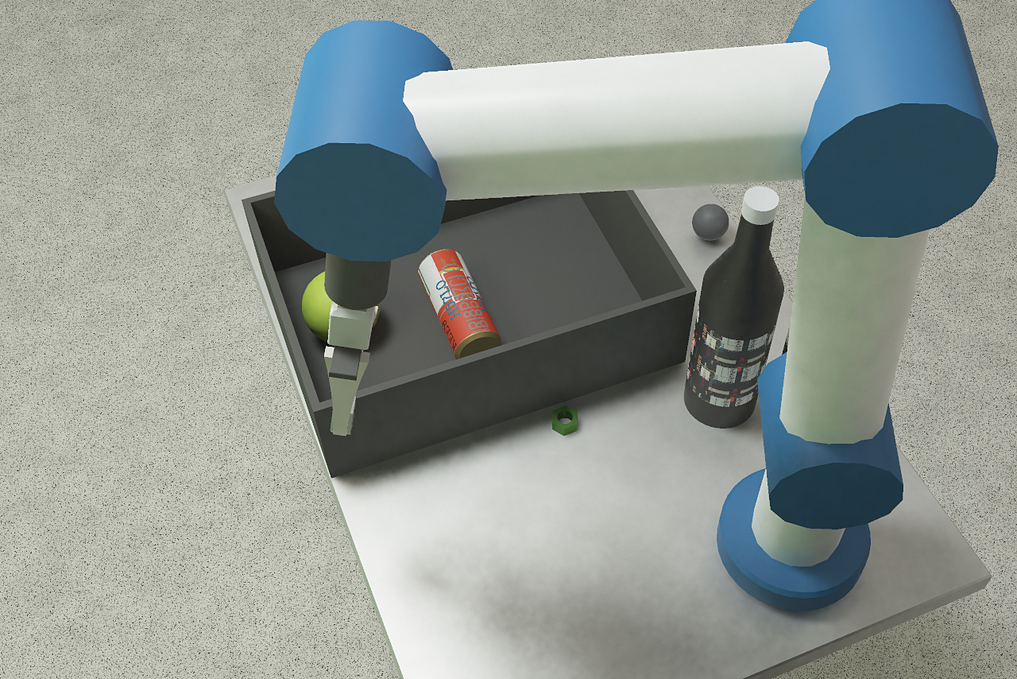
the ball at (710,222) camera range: 4.5 ft
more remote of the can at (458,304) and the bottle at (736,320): the can
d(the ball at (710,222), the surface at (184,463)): 3.5 ft
